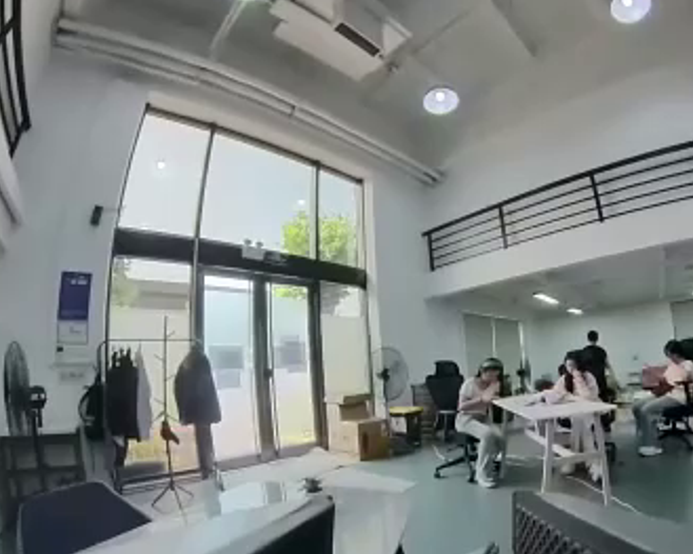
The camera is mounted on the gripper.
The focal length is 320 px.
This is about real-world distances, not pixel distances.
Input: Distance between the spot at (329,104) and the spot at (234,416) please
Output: About 4.81 meters
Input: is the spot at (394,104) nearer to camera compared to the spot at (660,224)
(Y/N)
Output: N
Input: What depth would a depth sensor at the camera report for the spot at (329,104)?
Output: About 5.17 meters
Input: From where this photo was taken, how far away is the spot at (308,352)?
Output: About 4.50 meters
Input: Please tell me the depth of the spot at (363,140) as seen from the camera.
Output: About 5.35 meters
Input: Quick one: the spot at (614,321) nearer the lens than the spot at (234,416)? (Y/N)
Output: N
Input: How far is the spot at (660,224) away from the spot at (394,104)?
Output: About 4.85 meters
